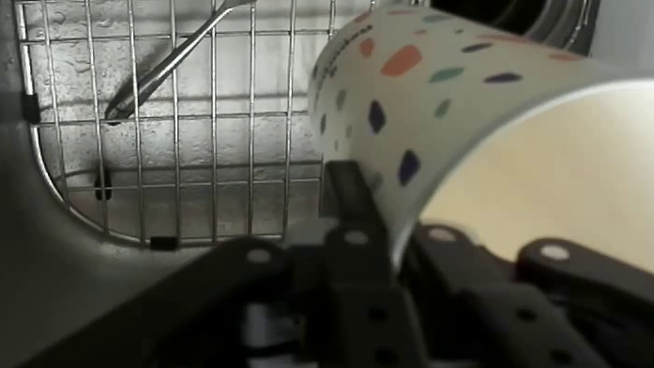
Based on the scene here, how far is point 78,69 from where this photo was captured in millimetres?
449

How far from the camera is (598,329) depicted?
122 mm

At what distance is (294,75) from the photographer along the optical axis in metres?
0.49

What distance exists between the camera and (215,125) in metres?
0.49

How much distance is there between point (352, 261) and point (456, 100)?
0.148 feet

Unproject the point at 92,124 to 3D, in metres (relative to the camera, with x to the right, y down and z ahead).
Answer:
(-0.167, -0.042, 0.472)

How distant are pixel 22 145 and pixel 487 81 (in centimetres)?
39.1

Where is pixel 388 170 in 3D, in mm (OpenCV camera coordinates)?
(13, -3, 150)

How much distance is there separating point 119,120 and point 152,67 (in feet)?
0.15

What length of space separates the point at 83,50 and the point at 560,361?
415 mm

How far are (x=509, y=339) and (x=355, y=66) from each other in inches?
4.24

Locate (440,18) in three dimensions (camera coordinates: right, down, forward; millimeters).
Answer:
(31, -46, 195)

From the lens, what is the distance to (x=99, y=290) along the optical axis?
0.48 metres

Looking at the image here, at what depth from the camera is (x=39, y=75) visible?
0.44 m

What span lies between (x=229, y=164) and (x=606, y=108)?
352 mm

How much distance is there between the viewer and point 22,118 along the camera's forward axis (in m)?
0.45

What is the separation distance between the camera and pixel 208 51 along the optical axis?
1.525 ft

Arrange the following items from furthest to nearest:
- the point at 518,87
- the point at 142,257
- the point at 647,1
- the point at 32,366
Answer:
the point at 142,257
the point at 647,1
the point at 518,87
the point at 32,366

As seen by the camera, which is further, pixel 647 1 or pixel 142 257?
pixel 142 257

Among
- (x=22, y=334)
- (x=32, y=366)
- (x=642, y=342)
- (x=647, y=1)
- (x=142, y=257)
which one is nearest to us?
(x=32, y=366)

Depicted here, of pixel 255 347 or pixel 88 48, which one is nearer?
pixel 255 347

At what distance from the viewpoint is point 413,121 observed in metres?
0.15

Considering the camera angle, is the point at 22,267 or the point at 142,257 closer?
the point at 22,267
